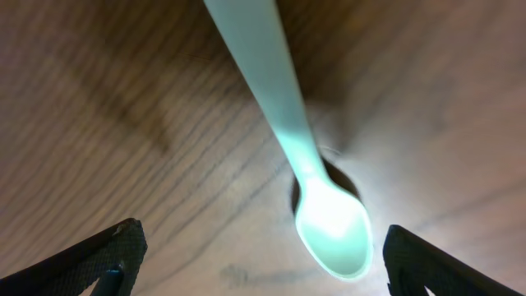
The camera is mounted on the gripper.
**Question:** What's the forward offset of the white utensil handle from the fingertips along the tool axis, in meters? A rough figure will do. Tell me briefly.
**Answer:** 0.03 m along the approach axis.

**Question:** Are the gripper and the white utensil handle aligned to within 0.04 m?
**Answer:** no

